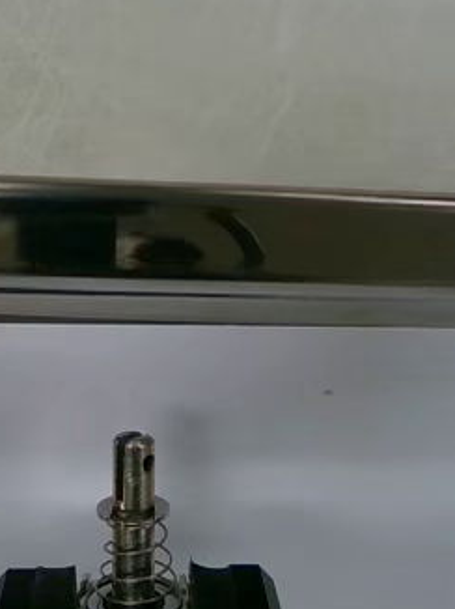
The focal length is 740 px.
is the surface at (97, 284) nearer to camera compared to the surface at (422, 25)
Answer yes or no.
Yes.

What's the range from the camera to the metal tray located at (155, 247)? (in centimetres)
Around 8.8 centimetres.

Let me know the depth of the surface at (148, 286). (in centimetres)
Around 9.1 centimetres.

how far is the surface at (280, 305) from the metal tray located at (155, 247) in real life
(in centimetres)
Around 3.8 centimetres.

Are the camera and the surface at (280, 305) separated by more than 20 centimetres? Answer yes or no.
No.

